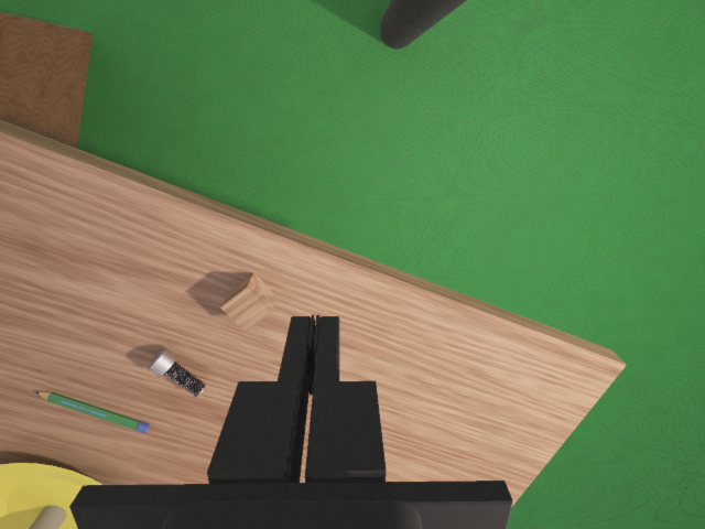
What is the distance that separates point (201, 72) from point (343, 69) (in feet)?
1.21

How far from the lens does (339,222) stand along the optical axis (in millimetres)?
1225

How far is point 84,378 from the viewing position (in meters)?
0.42

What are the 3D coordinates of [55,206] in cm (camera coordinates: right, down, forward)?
(-25.1, -4.9, 34.7)

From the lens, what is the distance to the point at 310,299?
38.3 centimetres

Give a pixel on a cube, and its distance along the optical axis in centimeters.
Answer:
(249, 302), 34.9 centimeters

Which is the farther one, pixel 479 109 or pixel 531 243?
pixel 531 243

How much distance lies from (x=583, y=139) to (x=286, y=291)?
1.10 m

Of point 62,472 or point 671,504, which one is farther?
point 671,504

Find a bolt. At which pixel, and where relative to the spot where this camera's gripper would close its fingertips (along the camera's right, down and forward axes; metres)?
(175, 371), offset (-0.155, 0.073, 0.228)

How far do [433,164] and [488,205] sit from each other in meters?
0.21

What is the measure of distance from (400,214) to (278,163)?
15.04 inches

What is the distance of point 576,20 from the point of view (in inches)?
40.37

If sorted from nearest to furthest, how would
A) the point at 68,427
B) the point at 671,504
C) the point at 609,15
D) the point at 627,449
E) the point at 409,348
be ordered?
the point at 409,348, the point at 68,427, the point at 609,15, the point at 627,449, the point at 671,504

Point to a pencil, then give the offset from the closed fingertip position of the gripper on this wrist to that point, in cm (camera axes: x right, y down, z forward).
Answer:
(95,411), offset (-25.1, 12.2, 25.8)

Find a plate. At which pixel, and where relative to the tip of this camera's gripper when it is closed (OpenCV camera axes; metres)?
(36, 493), offset (-0.351, 0.235, 0.309)

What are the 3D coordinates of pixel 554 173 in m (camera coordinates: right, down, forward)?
(0.579, -0.260, 1.175)

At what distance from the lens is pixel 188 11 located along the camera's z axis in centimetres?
101.0

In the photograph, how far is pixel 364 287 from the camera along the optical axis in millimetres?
379

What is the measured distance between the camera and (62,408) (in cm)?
43.1

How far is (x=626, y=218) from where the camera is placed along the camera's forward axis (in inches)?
48.40
